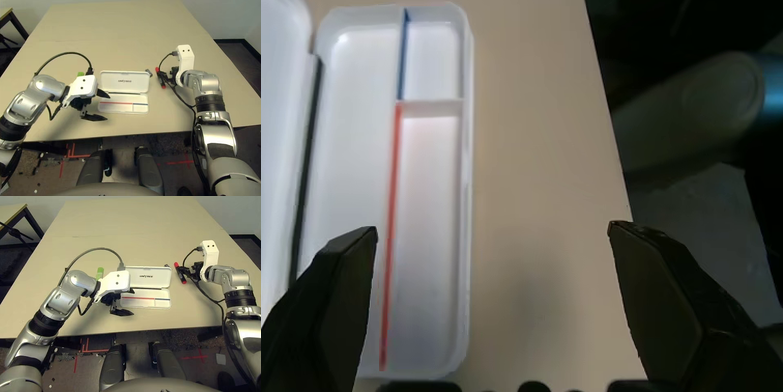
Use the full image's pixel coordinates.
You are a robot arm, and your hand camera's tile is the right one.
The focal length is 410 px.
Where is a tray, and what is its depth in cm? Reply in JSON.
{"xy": [425, 202], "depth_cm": 20.8}
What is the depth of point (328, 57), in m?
0.230
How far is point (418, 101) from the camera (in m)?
0.221
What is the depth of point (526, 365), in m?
0.189
